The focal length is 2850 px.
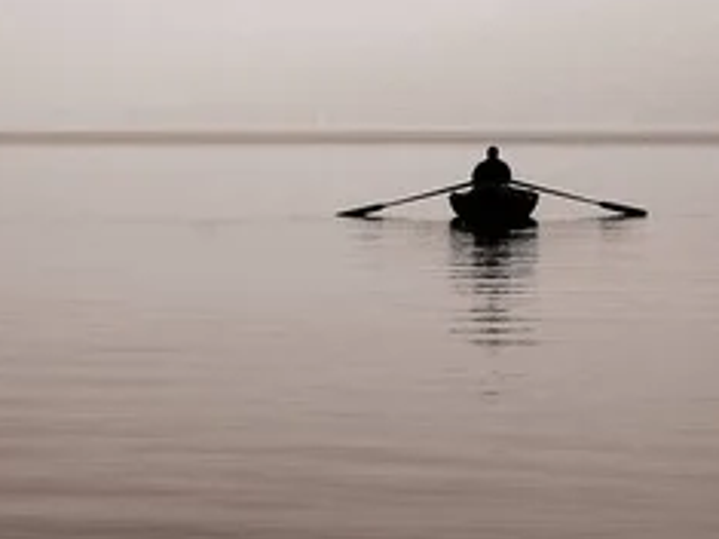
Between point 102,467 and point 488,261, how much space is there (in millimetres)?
36861

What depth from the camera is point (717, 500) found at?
22338 millimetres

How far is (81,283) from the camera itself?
54936mm

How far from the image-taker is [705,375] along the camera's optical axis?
111 ft

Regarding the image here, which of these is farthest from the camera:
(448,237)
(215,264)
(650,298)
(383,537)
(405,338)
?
(448,237)

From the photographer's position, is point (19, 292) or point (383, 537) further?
point (19, 292)

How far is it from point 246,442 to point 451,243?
1707 inches

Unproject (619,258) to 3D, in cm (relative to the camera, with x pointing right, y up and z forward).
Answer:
(578, 24, 6308)

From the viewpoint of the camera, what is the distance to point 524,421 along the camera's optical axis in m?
28.5

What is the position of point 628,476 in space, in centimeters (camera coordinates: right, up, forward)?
(227, -175, 2397)

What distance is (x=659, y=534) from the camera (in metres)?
20.5

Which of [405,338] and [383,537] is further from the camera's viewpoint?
[405,338]

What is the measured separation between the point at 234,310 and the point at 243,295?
13.8ft

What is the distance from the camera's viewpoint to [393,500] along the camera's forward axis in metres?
22.6

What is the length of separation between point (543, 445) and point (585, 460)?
4.22ft

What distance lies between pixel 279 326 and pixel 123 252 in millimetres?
25706

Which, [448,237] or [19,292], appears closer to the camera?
[19,292]

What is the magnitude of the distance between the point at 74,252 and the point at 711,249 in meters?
15.4

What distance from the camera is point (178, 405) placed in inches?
1207

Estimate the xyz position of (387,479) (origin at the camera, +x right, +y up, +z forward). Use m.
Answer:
(0.23, -1.77, 24.01)

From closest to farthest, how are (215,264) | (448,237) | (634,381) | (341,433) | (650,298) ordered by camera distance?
(341,433) → (634,381) → (650,298) → (215,264) → (448,237)

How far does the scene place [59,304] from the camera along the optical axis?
48323mm

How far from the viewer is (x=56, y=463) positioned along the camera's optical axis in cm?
2519
